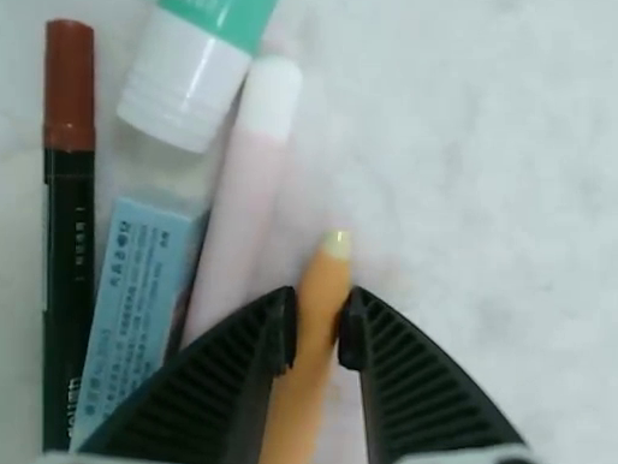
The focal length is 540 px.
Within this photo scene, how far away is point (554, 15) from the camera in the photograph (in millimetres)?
131

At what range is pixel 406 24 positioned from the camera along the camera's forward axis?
13.4 centimetres

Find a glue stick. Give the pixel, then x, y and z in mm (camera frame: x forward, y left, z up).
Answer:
(208, 33), at (118, 21, 43)

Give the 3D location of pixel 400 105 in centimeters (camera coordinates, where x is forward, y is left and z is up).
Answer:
(13.9, -2.4, 3.3)

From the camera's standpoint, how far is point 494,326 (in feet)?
0.49

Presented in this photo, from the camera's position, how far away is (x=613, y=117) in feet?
0.44

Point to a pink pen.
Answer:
(245,209)

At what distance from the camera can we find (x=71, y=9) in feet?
0.44

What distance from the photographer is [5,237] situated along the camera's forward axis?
0.482ft

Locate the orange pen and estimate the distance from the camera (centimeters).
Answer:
[312,340], 13.2 centimeters

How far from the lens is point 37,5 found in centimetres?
13.5

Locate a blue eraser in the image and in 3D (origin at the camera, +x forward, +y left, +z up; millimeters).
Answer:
(131, 292), at (131, 42, -14)

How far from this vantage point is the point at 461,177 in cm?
14.1

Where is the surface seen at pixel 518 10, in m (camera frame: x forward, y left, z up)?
(0.132, -0.052, 0.055)

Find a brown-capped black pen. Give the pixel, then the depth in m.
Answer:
(65, 232), 0.134 m

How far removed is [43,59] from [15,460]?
11.1 centimetres

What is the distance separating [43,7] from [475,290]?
5.15 inches

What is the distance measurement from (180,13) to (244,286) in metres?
0.07

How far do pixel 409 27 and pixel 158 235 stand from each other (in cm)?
7.9
